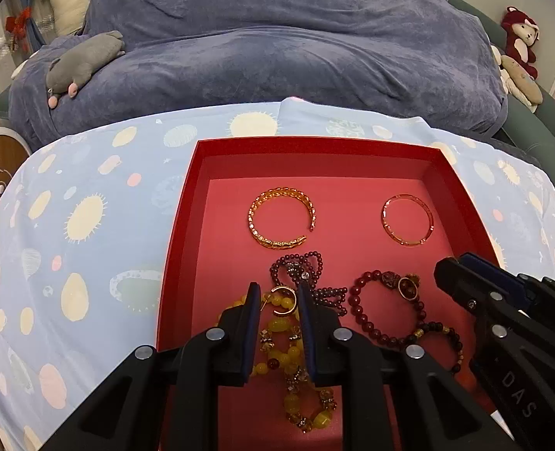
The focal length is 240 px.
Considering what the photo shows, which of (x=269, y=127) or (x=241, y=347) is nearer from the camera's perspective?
(x=241, y=347)

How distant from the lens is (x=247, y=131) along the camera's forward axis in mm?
275

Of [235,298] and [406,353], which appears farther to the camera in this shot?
[235,298]

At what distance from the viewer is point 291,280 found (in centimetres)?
17.3

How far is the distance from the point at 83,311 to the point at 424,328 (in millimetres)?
282

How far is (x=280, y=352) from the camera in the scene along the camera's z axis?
0.13 m

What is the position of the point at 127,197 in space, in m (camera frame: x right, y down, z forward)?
(-0.160, -0.030, 0.219)

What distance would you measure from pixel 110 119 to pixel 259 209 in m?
0.78

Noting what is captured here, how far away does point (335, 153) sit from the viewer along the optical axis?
206 mm

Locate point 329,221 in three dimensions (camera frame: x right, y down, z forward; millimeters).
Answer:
(45, -4, 204)

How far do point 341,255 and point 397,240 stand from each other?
2.19 inches

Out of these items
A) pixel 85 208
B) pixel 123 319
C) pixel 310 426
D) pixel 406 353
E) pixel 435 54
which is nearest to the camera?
pixel 406 353

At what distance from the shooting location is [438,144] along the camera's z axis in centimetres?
26.2

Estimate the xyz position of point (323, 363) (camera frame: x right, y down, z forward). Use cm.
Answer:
(1.5, 4.5, 6.8)

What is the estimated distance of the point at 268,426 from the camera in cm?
11.5

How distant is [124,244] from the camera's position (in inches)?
7.42

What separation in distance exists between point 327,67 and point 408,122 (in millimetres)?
444

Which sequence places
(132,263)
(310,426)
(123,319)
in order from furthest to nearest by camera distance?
(132,263) → (123,319) → (310,426)

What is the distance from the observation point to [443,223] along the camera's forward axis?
201 millimetres

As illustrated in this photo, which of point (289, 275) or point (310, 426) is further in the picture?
point (289, 275)

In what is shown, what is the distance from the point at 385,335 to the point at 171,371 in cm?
14.3

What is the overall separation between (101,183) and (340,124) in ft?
1.03

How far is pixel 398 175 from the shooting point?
0.23 m
